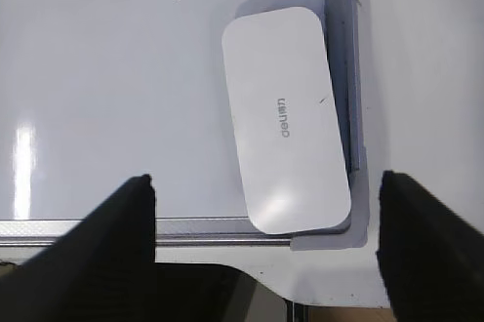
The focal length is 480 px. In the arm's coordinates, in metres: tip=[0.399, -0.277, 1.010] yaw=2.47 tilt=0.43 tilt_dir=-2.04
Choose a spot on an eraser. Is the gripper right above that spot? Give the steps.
Eraser: pixel (286, 119)
Where the gripper would land: (283, 144)
Error right in the picture ≈ 0.001 m
Error up in the picture ≈ 0.015 m
Picture right, in the arm's axes = (cos(yaw), sin(yaw)) = (cos(2.47), sin(2.47)) = (-0.783, 0.622)
Picture up, in the arm's axes = (-sin(yaw), cos(yaw)) = (-0.622, -0.783)
Move = error right × picture right + error up × picture up = 0.001 × (-0.783, 0.622) + 0.015 × (-0.622, -0.783) = (-0.010, -0.011) m
Goal = tip + move = (0.399, -0.277) + (-0.010, -0.011) = (0.389, -0.288) m
Distance to move = √((-0.010)² + (-0.011)²) = 0.015 m
Lined up (within 0.02 m)? 0.015 < 0.02, so yes
